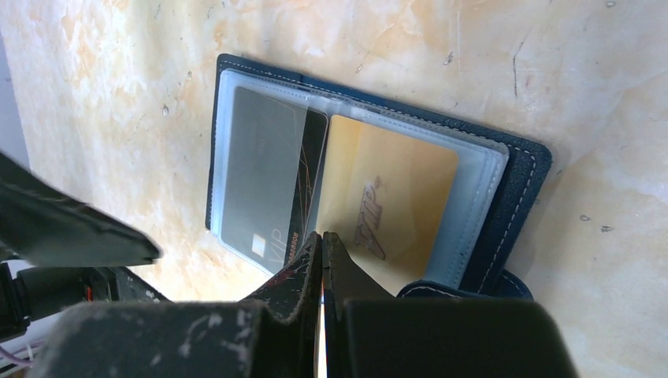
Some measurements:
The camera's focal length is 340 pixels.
Query: Is the point at column 289, row 36 nearer to the point the photo was taken from than the point at column 509, row 247?
Options: Yes | No
Result: No
Query: Tell me how far into the scene the point at column 573, row 67 sits, measured from the camera.
Options: 2.8 cm | 16.9 cm | 9.3 cm | 5.1 cm
Result: 9.3 cm
Query: I'm checking: the point at column 347, row 112 further than 7 cm from the camera?
Options: Yes | No
Result: Yes
Query: Estimate the distance from the camera to the point at column 477, row 225.
Options: 20.4 cm | 10.9 cm | 37.9 cm
Result: 10.9 cm
